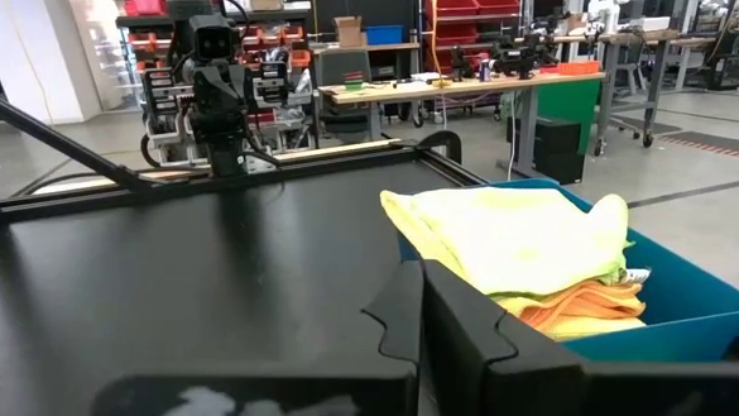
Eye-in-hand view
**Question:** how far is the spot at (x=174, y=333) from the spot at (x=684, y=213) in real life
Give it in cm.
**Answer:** 276.4 cm

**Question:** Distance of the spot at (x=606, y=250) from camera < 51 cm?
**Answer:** yep

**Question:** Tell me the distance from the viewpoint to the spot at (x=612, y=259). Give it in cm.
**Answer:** 27.9 cm

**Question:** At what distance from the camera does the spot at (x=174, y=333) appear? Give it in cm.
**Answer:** 35.1 cm

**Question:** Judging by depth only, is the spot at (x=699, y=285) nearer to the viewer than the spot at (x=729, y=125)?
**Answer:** yep

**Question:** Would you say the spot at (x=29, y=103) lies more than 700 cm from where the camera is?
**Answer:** nope

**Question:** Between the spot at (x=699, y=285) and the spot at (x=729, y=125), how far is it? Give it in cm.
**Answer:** 461.0 cm

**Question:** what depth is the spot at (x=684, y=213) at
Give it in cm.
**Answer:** 228.7 cm

